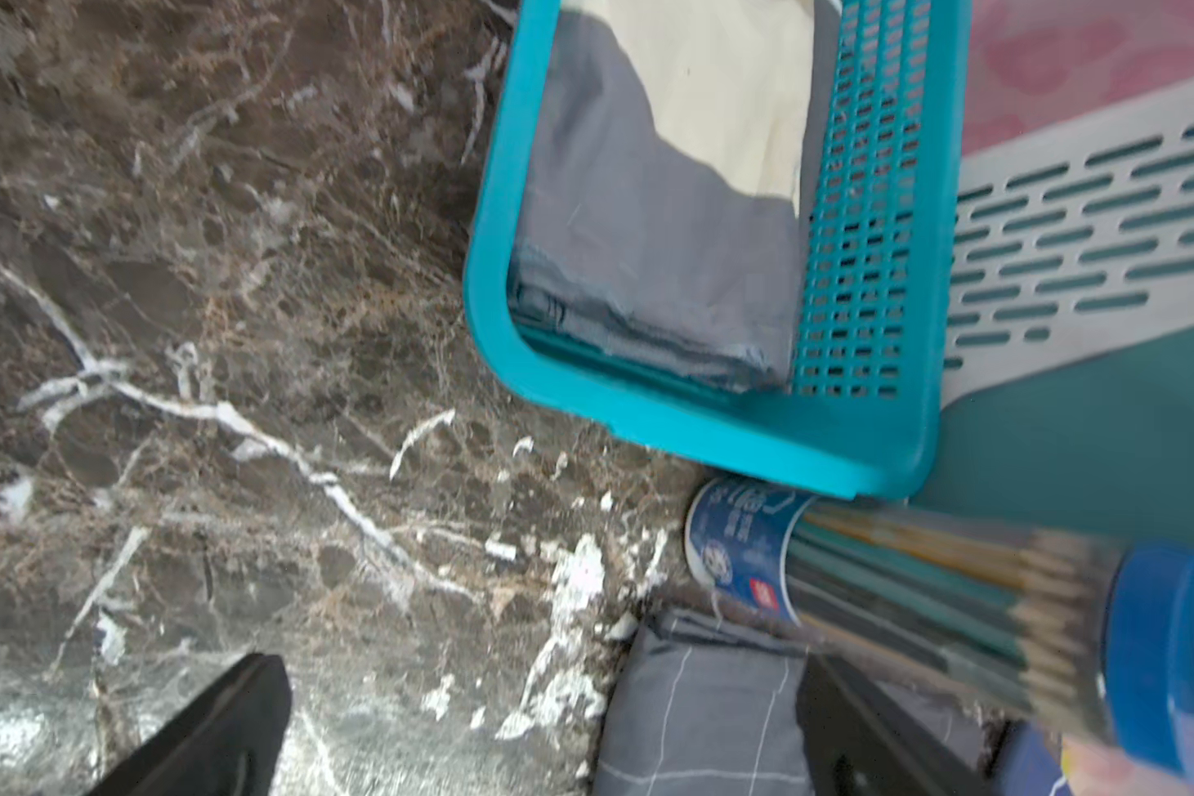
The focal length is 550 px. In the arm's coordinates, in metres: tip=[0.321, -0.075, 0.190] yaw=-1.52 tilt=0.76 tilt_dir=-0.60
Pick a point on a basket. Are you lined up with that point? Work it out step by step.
Basket: pixel (709, 427)
Spot straight below the gripper: (348, 534)
Gap right in the image ≈ 0.110 m
Gap up in the image ≈ 0.042 m
Image right, in the arm's axes = (cos(yaw), sin(yaw)) = (cos(-1.52), sin(-1.52)) = (0.051, -0.999)
Image up, in the arm's axes = (-sin(yaw), cos(yaw)) = (0.999, 0.051)
Move = gap right · image right + gap up · image up = 0.110 · (0.051, -0.999) + 0.042 · (0.999, 0.051) = (0.048, -0.108) m
Goal = tip + move = (0.321, -0.075) + (0.048, -0.108) = (0.369, -0.183) m
Length of the move = √(0.048² + (-0.108)²) = 0.118 m
Lined up (within 0.02 m)? 0.118 ≥ 0.02, so no
